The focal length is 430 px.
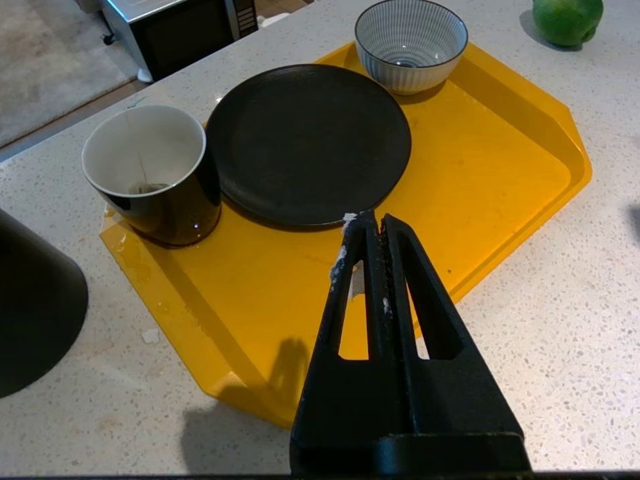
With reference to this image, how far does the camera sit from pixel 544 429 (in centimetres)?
31.2

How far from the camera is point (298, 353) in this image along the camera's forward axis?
1.137 feet

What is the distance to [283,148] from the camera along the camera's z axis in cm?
43.5

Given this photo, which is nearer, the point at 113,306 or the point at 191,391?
the point at 191,391

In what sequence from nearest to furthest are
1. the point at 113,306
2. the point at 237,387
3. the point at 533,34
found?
the point at 237,387 < the point at 113,306 < the point at 533,34

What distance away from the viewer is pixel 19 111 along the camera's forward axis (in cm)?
179.2

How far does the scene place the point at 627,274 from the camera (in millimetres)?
371

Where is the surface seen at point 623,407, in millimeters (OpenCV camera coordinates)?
(233, 129, 318)

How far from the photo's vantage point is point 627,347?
0.339m

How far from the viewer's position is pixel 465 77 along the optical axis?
0.482m

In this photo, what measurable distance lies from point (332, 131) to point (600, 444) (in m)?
0.355

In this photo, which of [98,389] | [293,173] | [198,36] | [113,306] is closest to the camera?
[98,389]

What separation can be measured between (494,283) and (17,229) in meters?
0.378

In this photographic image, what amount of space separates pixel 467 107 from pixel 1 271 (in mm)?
448

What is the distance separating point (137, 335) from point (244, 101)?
25.3 centimetres

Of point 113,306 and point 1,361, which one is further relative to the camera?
point 113,306

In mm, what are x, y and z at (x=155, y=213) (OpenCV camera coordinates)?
(-122, -20, 324)

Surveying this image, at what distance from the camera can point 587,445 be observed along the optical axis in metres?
0.306

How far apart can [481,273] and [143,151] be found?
0.305 meters

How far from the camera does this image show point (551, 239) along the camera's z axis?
0.390m

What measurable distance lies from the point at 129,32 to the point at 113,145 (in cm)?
154.3

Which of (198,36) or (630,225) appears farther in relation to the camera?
(198,36)

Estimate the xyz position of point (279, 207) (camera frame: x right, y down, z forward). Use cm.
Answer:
(-3.7, -3.0, 40.0)
